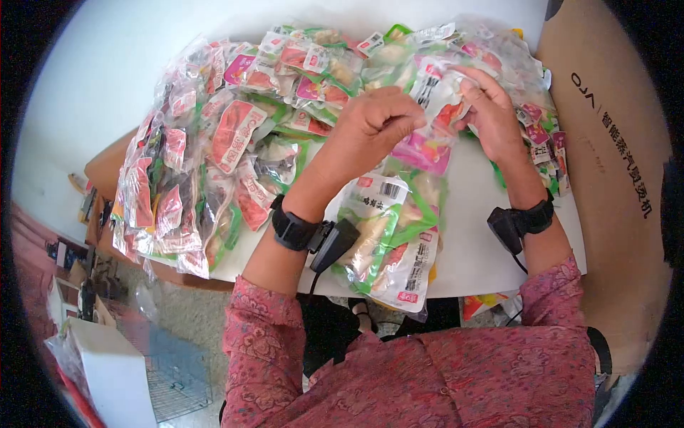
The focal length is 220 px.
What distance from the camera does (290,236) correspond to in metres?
0.225

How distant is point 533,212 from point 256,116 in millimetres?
461

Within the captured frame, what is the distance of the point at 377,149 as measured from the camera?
19.4cm

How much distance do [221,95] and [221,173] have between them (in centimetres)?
17.7

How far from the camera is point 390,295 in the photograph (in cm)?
24.0

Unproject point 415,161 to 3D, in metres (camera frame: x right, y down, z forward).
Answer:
(0.085, -0.064, 0.250)

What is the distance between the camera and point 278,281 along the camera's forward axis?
0.237 metres

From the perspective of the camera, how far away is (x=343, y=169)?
8.08 inches

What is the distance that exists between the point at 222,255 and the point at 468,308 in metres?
0.958

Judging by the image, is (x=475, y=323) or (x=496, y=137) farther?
(x=475, y=323)

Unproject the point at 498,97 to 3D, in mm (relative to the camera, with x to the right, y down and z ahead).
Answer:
(175, -133, 179)

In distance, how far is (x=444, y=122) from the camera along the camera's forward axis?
0.722 ft

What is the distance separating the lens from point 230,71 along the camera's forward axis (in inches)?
11.55

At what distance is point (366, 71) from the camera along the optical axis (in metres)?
0.419

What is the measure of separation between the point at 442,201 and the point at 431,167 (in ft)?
0.176

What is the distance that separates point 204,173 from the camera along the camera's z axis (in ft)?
1.128

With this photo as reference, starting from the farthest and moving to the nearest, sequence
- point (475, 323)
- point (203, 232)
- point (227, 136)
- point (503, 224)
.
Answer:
1. point (475, 323)
2. point (227, 136)
3. point (203, 232)
4. point (503, 224)

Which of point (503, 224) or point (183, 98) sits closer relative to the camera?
point (503, 224)

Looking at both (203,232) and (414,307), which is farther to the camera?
(203,232)

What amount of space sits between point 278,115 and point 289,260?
0.944 ft

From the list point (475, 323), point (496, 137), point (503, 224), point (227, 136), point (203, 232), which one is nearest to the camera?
point (496, 137)

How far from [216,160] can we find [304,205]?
240mm

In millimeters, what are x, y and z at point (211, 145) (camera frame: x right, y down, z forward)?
(-246, -126, 333)
